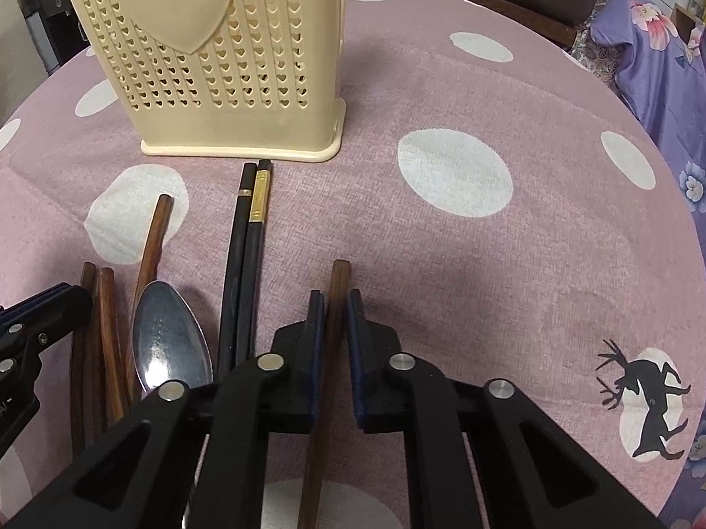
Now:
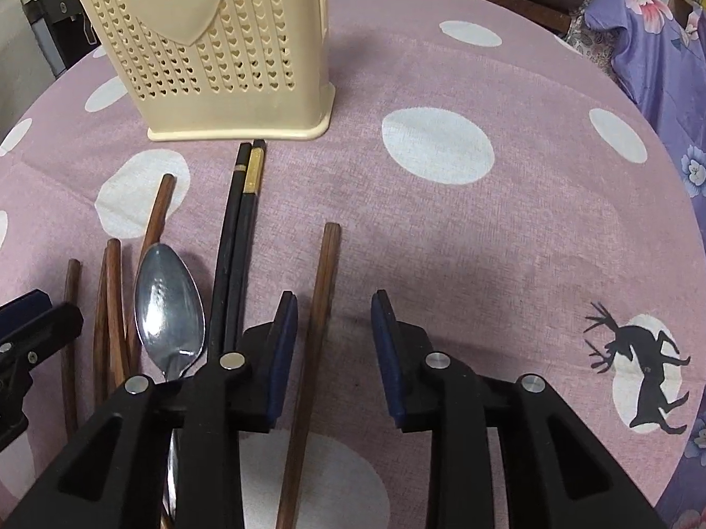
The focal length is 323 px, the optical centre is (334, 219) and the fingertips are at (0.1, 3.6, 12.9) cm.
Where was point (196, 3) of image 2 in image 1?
[200, 6]
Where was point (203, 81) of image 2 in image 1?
[204, 94]
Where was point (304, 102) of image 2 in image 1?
[316, 121]
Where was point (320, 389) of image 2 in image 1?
[337, 437]
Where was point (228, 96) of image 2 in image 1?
[231, 111]
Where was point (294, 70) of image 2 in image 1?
[308, 87]
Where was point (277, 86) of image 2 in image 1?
[288, 104]
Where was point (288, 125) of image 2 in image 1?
[297, 145]
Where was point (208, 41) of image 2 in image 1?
[212, 49]
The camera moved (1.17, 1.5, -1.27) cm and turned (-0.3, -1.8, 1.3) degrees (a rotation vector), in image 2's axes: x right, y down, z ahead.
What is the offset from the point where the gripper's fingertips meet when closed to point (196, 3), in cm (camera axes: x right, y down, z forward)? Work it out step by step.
In image 1: (200, 6)
Lens distortion: too large to triangulate
Depth: about 11.6 cm
Right of the camera: about -6.5 cm
Down from the camera: about -10.1 cm
From the fingertips = (right, down, depth) - fingertips = (-6.5, -10.1, 11.6) - (0.1, 3.6, 12.9) = (-6.6, -13.7, -1.3) cm
Between the fingers? no
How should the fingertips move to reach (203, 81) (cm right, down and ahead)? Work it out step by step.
In image 1: (204, 94)
Lens distortion: too large to triangulate
Depth: about 16.0 cm
Right of the camera: about -7.4 cm
Down from the camera: about -7.8 cm
From the fingertips = (right, down, depth) - fingertips = (-7.4, -7.8, 16.0) - (0.1, 3.6, 12.9) = (-7.5, -11.4, 3.1) cm
Between the fingers? no
